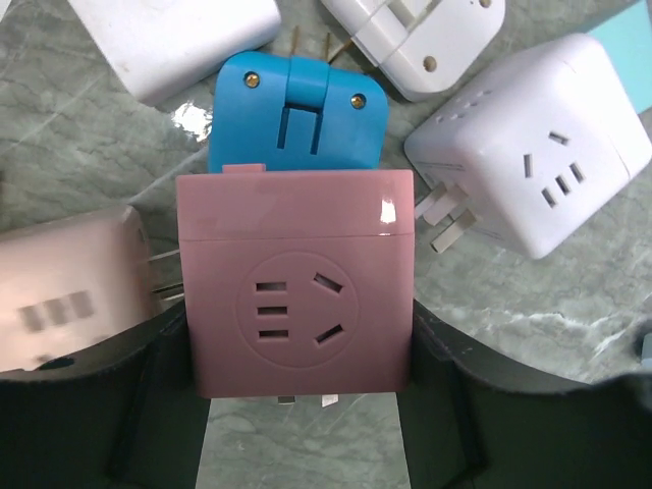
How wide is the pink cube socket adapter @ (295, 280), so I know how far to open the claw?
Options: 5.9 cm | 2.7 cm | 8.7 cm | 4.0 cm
5.9 cm
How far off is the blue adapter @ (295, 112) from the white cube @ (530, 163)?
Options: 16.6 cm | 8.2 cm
8.2 cm
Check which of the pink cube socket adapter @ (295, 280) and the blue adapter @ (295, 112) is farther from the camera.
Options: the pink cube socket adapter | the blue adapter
the blue adapter
